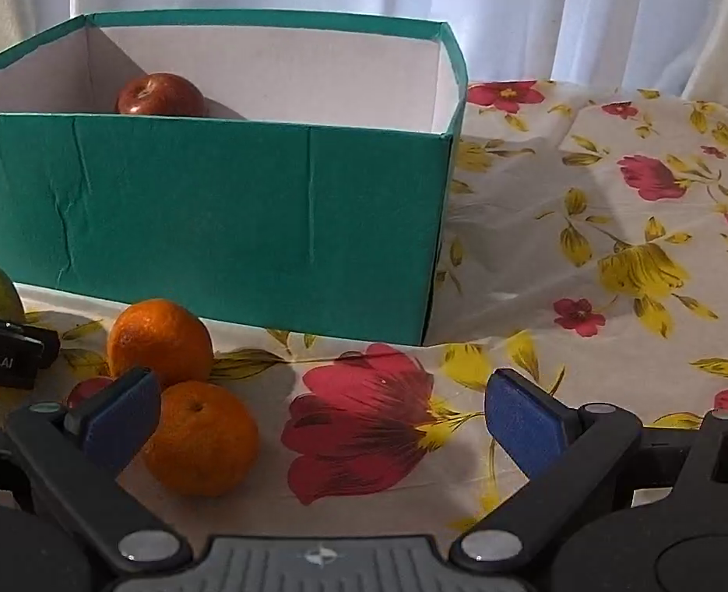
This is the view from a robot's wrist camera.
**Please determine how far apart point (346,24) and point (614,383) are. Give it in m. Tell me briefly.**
Approximately 0.290 m.

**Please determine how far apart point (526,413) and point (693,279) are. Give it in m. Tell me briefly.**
Approximately 0.291 m.

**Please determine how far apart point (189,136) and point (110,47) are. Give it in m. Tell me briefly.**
Approximately 0.259 m.

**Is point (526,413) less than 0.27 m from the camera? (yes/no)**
yes

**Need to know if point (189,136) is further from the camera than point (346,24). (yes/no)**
no

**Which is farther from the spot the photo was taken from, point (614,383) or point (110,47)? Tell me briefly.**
Point (110,47) is more distant.

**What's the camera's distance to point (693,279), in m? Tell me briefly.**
Point (693,279) sits about 0.337 m away.

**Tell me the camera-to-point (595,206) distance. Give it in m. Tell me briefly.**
Estimated at 0.398 m.

